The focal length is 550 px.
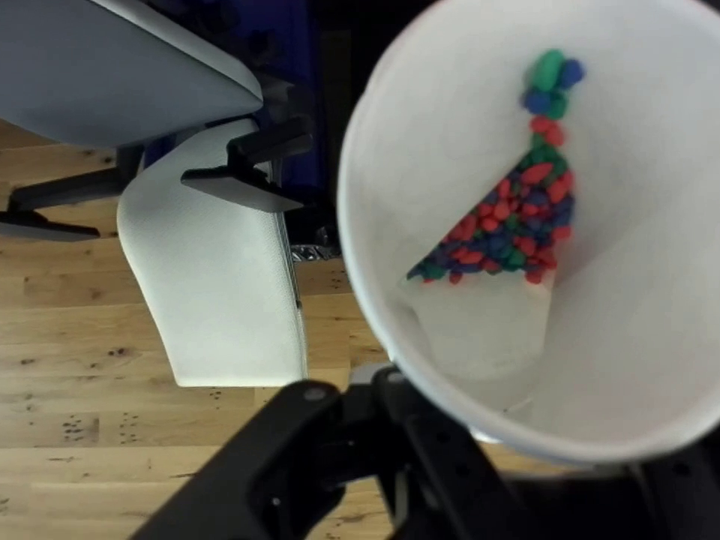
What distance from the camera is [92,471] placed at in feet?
5.536

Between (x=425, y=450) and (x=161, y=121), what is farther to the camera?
(x=161, y=121)

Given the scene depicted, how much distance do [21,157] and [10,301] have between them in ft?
1.550

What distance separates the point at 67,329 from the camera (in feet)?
5.754

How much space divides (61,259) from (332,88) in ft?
3.346

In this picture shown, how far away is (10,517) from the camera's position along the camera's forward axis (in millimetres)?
1719

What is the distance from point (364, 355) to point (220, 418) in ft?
1.527

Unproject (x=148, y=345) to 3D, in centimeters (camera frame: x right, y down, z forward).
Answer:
(-63.6, 22.8, 169.5)

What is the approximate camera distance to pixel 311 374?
1.591 meters

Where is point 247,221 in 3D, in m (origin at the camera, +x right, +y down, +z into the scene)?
(-0.209, -0.091, 1.044)

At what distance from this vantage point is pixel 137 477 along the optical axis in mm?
1659

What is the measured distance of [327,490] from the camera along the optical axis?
0.112 metres

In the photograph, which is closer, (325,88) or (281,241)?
(281,241)

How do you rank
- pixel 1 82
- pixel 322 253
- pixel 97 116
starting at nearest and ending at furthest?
pixel 1 82, pixel 97 116, pixel 322 253

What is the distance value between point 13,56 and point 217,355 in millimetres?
641

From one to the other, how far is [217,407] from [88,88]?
0.974 metres

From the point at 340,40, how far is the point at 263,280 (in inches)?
31.79

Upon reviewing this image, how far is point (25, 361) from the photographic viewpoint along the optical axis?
5.810 ft

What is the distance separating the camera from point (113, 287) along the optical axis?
1737 millimetres

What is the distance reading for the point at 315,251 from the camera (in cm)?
144.3

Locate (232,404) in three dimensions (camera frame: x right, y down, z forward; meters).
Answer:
(-0.373, 0.395, 1.628)

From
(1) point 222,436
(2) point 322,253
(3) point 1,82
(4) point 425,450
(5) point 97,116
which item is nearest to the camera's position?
(4) point 425,450

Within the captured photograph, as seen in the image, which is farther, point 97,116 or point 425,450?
point 97,116
